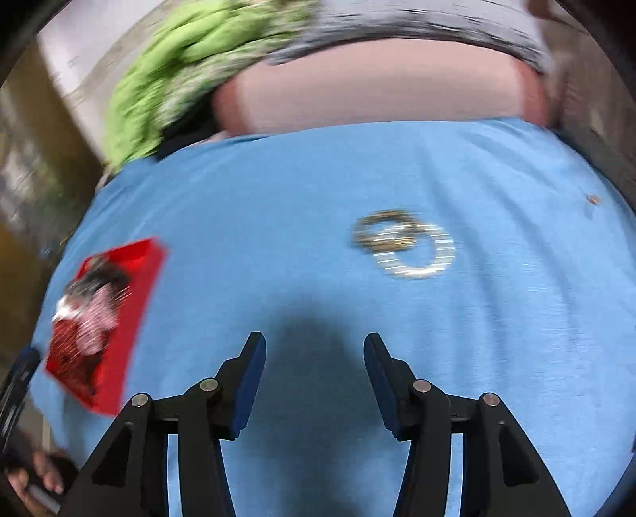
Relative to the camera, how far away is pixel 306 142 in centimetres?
39.3

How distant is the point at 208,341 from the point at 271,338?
0.215ft

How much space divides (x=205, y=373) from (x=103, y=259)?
0.259 metres

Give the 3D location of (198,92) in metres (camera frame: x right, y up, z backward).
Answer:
(-0.280, 0.442, -0.422)

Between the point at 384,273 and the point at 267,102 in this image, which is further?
the point at 267,102

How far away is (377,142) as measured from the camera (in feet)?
1.107

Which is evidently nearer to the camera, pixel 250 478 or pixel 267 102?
pixel 250 478

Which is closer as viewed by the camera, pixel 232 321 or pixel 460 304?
pixel 460 304

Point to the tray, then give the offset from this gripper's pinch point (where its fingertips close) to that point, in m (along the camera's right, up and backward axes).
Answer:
(135,294), offset (-0.214, 0.011, -0.105)

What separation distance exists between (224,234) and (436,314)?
9.95 inches

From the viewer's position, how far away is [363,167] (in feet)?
0.993

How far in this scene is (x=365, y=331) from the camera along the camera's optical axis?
182mm

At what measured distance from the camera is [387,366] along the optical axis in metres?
0.088

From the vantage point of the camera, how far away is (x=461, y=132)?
12.47 inches

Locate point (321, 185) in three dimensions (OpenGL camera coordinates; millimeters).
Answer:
(10, 113, -298)

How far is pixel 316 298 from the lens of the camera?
209 millimetres

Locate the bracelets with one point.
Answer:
(404, 245)

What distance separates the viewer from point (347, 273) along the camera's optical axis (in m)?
0.216

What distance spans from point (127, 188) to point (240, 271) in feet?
1.810
